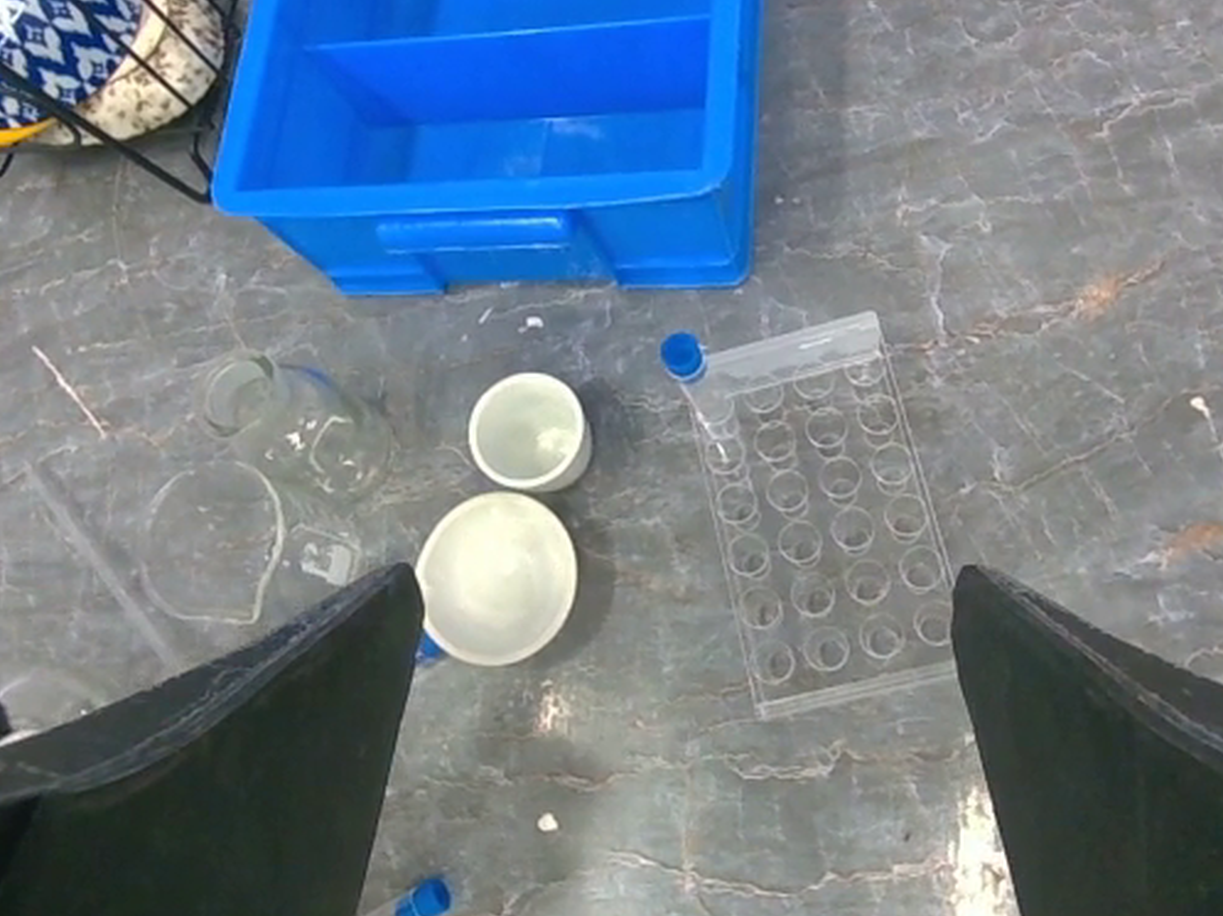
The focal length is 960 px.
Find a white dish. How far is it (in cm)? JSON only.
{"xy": [494, 568], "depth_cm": 37.1}
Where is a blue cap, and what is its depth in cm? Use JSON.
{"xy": [681, 352], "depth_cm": 30.5}
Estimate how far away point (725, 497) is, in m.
0.378
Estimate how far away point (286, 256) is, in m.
0.449
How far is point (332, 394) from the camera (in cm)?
38.0
